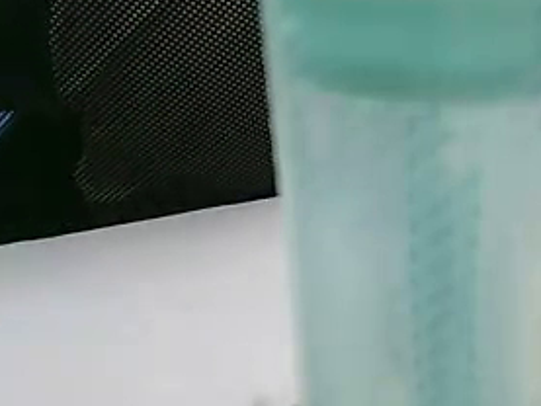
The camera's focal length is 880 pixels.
For the spot at pixel <151, 190> and the spot at pixel <12, 362>, whose distance to the camera is larger?
the spot at pixel <151, 190>

What's the camera depth reading for the spot at pixel <247, 385>?
0.335 m

Can you tell how far the spot at pixel <151, 127> is from the camera?
0.654 m

Give the depth of the spot at pixel <264, 356> relative to the camera.
0.349 m

What's the range from the camera to the spot at pixel <209, 274>?
0.408 m

How far off is the spot at pixel <92, 285> from whoever took this picture?
0.420 m

